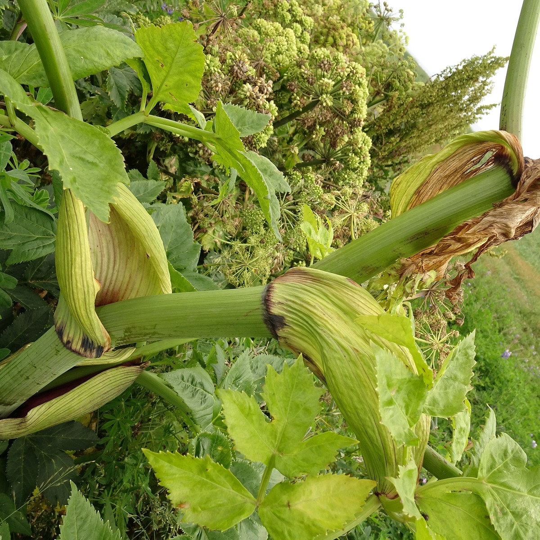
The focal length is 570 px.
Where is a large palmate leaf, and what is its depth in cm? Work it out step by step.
Position in the image: (283, 425)
Endpoints: (218, 389), (331, 461)
Span in pixels = √((331 − 218)² + (461 − 389)²) = 134 px
True span ≈ 9.0 cm
Distance = focal length × true span / span in pixels = 570 × 9.0 / 134 = 38.3 cm
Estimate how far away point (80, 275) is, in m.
0.428
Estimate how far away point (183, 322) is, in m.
0.439
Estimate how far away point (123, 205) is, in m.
0.464
